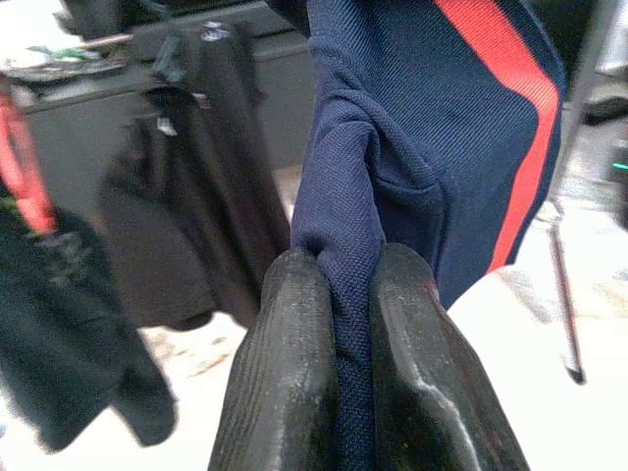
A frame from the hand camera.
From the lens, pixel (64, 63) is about 968 mm away.
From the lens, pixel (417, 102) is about 119 mm away.
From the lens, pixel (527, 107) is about 130 mm away.
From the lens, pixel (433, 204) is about 109 mm away.
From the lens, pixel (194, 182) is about 457 mm away.
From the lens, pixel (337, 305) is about 73 mm away.
